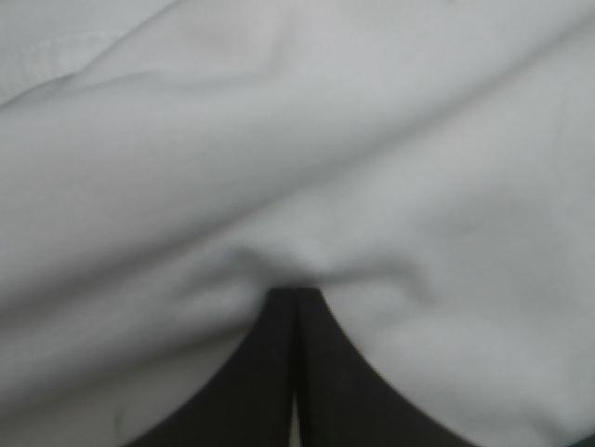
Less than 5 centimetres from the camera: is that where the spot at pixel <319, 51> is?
no
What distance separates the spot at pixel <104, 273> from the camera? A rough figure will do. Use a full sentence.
Along the camera's viewing axis, the spot at pixel <104, 273> is 11 centimetres out.
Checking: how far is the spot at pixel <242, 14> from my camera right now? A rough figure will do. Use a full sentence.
The picture puts the spot at pixel <242, 14> at a depth of 11 centimetres.
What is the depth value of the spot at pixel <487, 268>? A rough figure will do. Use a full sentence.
The camera is separated from the spot at pixel <487, 268> by 13 centimetres.
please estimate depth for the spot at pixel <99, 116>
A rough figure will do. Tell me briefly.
The spot at pixel <99, 116> sits 10 centimetres from the camera.
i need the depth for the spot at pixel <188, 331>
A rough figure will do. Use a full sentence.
In camera coordinates, the spot at pixel <188, 331> has a depth of 11 centimetres.
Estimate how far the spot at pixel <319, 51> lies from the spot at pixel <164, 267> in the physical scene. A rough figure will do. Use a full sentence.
In the real scene, the spot at pixel <164, 267> and the spot at pixel <319, 51> are separated by 6 centimetres, point to point.
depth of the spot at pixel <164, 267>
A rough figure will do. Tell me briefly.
The depth of the spot at pixel <164, 267> is 11 centimetres.
